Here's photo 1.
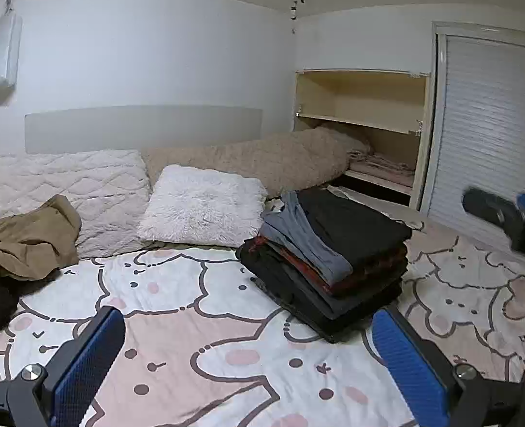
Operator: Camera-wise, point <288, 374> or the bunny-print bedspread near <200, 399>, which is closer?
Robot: The bunny-print bedspread near <200, 399>.
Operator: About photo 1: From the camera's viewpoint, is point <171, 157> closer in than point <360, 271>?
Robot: No.
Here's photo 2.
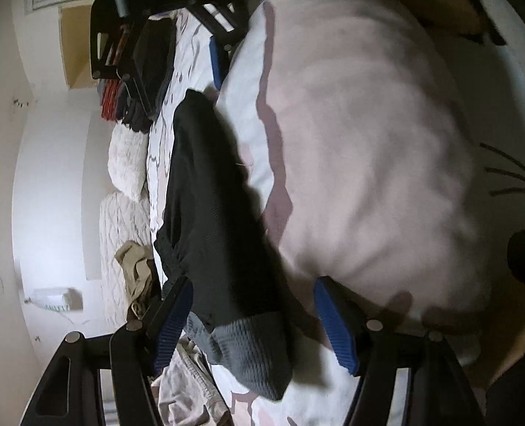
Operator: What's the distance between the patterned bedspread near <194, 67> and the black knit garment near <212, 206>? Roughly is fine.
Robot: 22 cm.
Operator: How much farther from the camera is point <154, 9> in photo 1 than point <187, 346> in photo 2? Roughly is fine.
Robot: 66 cm.
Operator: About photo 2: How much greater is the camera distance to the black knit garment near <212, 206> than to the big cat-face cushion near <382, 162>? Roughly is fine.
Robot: 7 cm.
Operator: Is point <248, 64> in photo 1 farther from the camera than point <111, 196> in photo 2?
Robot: Yes.
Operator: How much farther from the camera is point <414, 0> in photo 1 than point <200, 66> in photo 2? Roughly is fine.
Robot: 69 cm.
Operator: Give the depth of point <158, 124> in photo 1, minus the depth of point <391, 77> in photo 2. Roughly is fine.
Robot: 114 cm.
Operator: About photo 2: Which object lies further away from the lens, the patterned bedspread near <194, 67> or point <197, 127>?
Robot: The patterned bedspread near <194, 67>.
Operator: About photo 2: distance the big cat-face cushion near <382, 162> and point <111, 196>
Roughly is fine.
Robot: 114 cm.
